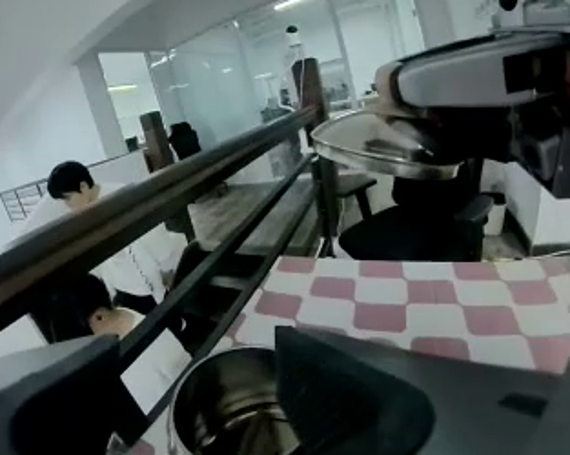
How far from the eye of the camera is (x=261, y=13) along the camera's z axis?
2.93 metres

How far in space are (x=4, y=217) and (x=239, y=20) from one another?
20.874 feet

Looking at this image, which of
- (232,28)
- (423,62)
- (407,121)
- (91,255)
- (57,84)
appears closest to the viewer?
(423,62)

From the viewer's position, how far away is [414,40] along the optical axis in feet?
9.13

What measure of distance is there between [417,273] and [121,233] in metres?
0.54

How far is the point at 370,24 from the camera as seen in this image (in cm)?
280.9

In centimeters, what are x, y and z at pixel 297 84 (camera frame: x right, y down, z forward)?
(11.0, -82.7, 152.1)

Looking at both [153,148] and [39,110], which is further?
[39,110]

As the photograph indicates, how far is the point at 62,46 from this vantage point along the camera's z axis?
5.632 feet

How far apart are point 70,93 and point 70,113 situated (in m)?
0.25

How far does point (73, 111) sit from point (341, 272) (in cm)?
339.8

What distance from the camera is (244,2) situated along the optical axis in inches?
104.73

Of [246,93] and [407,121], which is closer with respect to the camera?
[407,121]

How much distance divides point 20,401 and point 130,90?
415.4cm

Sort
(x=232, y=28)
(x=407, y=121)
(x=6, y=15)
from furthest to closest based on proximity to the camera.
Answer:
(x=232, y=28), (x=6, y=15), (x=407, y=121)

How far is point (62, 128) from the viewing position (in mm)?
2527

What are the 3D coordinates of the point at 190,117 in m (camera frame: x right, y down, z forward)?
(-1.386, -1.698, 3.809)

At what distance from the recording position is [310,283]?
1.912ft

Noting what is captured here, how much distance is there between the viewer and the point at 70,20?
1.52m

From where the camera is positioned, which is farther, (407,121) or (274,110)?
(274,110)

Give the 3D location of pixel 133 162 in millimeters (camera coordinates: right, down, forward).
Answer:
(-1197, -517, 1934)

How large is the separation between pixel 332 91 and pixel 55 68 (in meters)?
3.32

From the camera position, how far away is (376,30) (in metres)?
2.83
